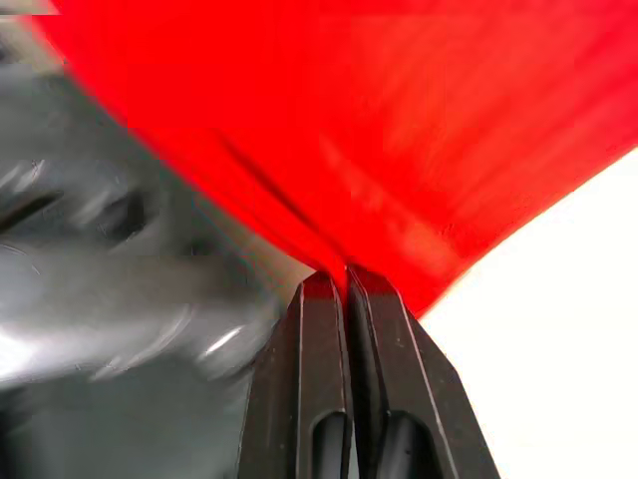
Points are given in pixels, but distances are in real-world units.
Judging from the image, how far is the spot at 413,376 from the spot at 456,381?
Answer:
~0.8 centimetres
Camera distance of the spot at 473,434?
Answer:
~5.7 centimetres
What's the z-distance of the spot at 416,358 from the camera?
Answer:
~6.5 centimetres
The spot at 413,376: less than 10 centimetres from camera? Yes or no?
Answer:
yes
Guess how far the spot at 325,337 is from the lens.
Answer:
~6.8 centimetres
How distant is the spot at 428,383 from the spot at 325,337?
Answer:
~1.8 centimetres
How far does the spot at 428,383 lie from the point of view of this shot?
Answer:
~6.2 centimetres
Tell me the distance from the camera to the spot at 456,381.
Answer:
~6.4 centimetres
